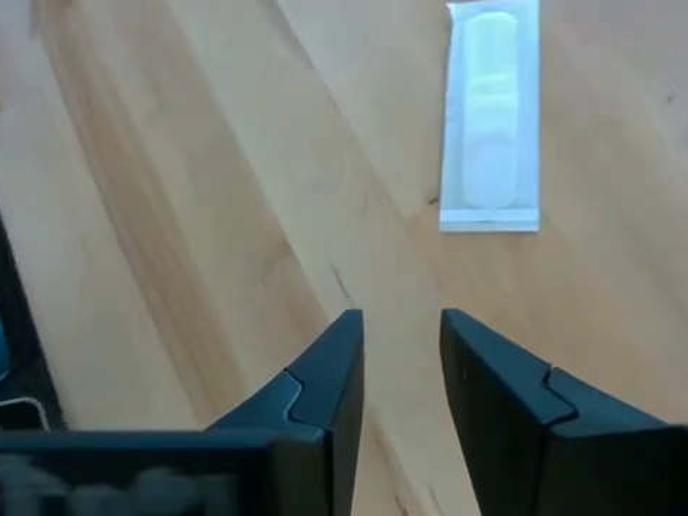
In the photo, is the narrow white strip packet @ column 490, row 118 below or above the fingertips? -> Above.
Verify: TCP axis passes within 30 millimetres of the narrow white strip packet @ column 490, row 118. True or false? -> False.
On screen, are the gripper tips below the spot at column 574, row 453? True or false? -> False.
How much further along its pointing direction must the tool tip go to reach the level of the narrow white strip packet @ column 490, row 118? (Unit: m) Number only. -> 0.083
